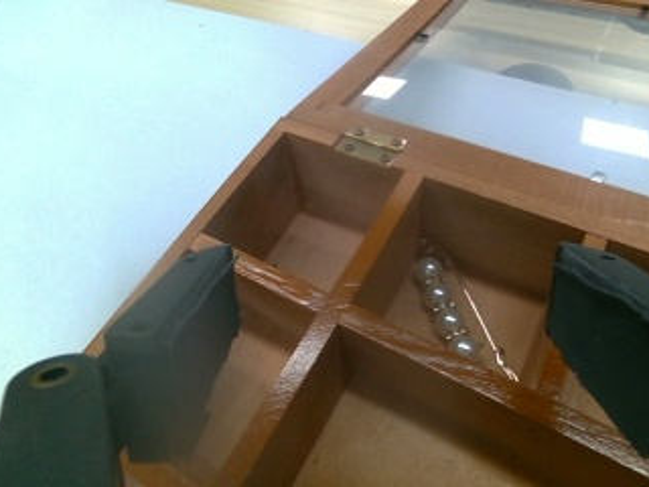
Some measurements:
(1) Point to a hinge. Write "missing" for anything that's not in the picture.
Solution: (x=372, y=145)
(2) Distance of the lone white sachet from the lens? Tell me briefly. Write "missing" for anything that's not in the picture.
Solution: missing
